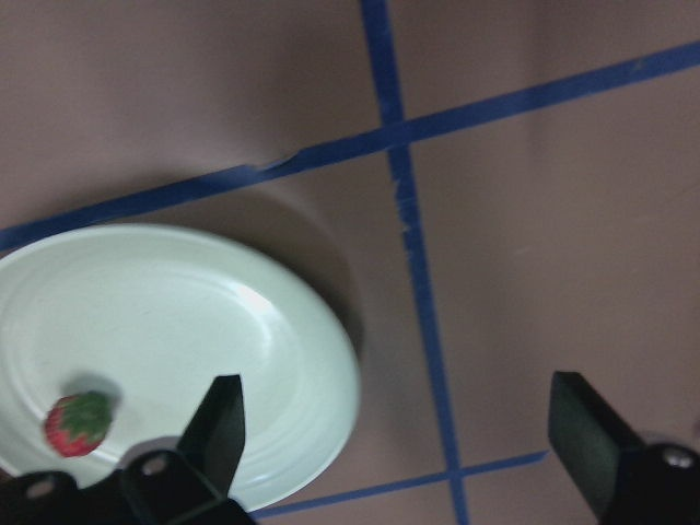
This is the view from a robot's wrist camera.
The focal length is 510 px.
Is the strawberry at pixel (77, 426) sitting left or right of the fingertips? Left
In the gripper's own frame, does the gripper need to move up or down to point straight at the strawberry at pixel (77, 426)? Down
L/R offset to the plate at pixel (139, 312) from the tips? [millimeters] 118 mm to the left
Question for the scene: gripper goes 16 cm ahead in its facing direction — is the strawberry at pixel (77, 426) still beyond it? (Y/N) N
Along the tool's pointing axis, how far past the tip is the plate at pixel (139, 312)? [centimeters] 8.4 cm
